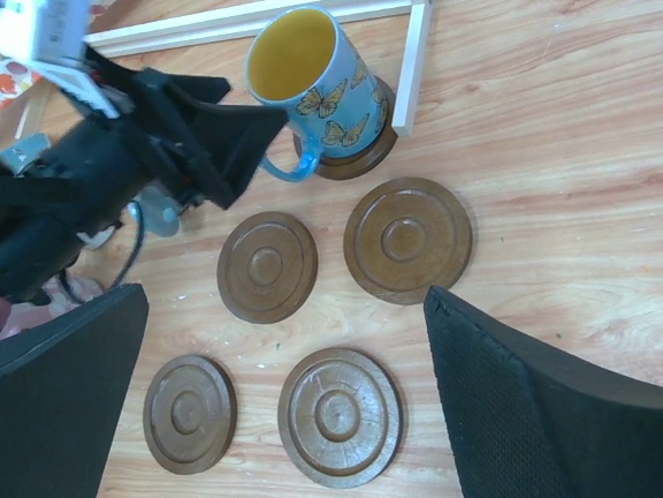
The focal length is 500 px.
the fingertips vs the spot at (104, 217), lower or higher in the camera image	lower
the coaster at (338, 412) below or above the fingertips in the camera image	below
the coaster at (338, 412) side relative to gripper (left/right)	right
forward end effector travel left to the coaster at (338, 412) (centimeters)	6.7
